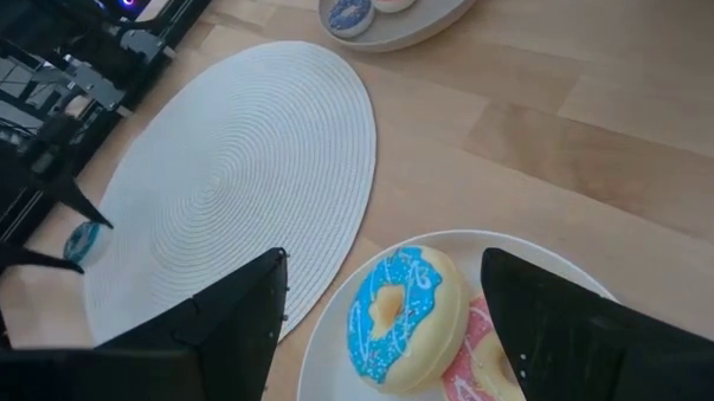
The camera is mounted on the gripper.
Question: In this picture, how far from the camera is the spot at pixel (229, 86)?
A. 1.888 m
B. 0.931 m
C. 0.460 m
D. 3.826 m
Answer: C

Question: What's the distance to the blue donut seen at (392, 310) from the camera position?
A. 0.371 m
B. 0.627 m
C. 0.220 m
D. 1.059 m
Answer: C

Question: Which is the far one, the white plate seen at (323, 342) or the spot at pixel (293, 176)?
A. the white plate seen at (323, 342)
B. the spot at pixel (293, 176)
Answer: B

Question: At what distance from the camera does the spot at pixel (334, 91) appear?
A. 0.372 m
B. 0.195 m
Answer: A

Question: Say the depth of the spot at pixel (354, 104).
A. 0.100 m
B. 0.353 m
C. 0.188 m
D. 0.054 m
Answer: B

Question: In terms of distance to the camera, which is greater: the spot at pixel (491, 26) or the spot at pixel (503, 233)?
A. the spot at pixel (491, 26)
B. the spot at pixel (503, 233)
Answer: A

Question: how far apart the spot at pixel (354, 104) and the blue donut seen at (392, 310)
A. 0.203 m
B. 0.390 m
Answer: A

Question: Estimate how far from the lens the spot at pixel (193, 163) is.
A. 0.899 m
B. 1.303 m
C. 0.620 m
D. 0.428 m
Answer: D

